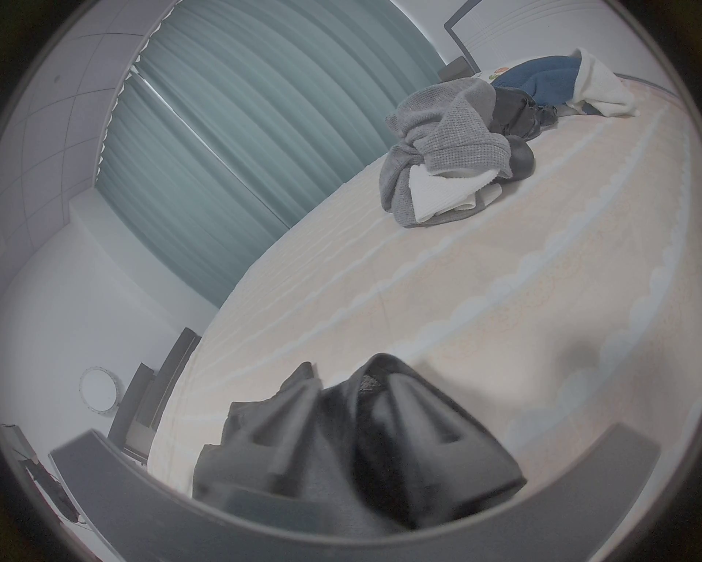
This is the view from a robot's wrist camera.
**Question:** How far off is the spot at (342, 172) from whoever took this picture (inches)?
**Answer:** 48.7in

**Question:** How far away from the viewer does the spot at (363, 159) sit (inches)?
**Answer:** 46.4in

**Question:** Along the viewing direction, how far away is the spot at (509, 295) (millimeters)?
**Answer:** 98mm

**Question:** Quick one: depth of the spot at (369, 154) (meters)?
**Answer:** 1.154m

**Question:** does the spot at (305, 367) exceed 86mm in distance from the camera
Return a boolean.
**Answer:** true

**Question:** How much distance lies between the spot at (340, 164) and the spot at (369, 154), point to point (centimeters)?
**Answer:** 21.1cm

